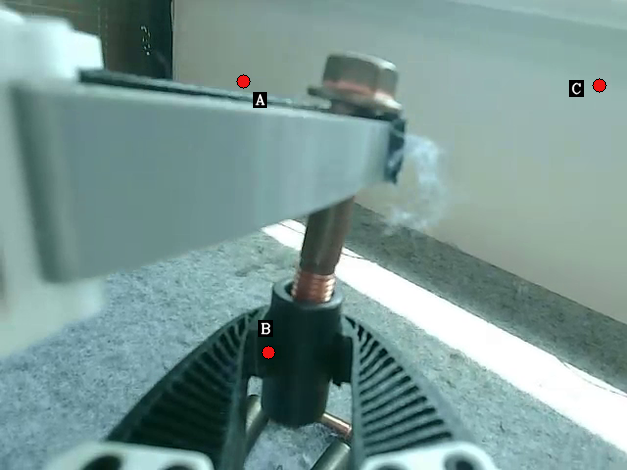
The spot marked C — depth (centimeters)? 38.5
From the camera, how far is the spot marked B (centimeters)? 11.8
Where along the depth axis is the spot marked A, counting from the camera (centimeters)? 64.3
